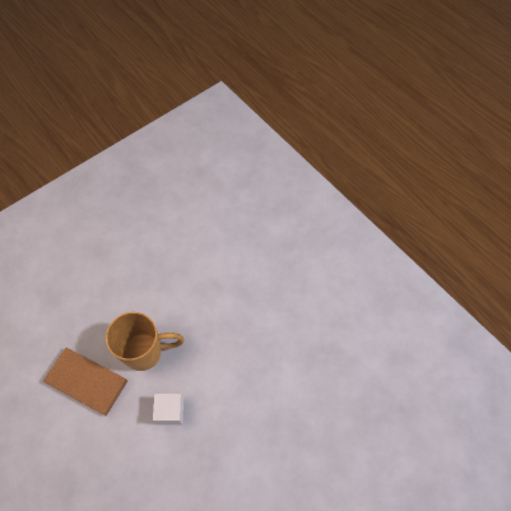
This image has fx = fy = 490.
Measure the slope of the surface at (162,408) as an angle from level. 0 deg.
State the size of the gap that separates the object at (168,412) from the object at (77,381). 66 millimeters.
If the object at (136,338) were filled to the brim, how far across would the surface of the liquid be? 80 millimeters.
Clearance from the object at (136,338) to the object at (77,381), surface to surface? 20 millimeters.
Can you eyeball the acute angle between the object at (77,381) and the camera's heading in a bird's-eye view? 67 deg.
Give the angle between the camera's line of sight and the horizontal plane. 62 deg.
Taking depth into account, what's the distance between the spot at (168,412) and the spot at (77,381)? 181 millimeters.
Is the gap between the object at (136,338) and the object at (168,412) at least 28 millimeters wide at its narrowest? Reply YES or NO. YES.
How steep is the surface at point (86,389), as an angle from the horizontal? 0 deg.
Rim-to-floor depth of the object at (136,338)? 91 millimeters.
